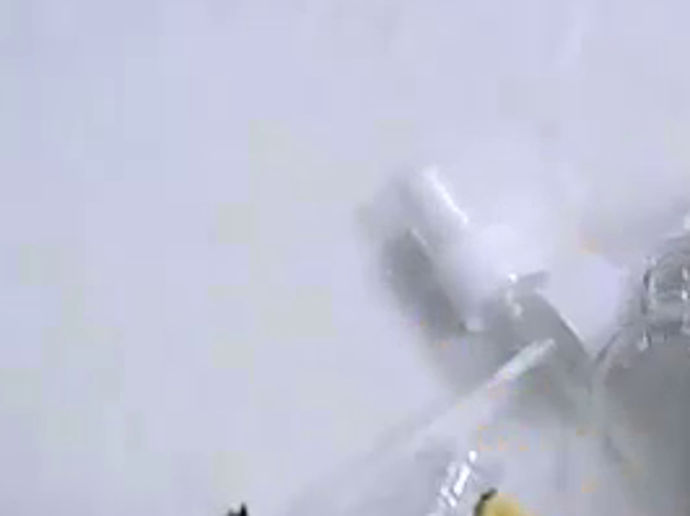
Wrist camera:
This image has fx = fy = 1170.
[request] distance camera the point at (24, 377)
[A] 0.125 m
[B] 0.347 m
[C] 0.208 m
[reply] B
[request] Based on this photo, what's the distance between the point at (24, 377) and the point at (208, 68)?
[A] 0.115 m
[B] 0.224 m
[reply] A
[request] From this vantage point, how far off is the point at (421, 68)?
[A] 0.355 m
[B] 0.183 m
[reply] A
[request] Could you estimate how far the point at (488, 117) is from the camera?
[A] 0.339 m
[B] 1.229 m
[C] 0.520 m
[D] 0.800 m
[reply] A
[request] Estimate depth: the point at (413, 29).
[A] 0.363 m
[B] 0.734 m
[C] 0.255 m
[D] 0.516 m
[reply] A
[request] please estimate depth for the point at (229, 3)
[A] 0.394 m
[B] 0.774 m
[reply] A
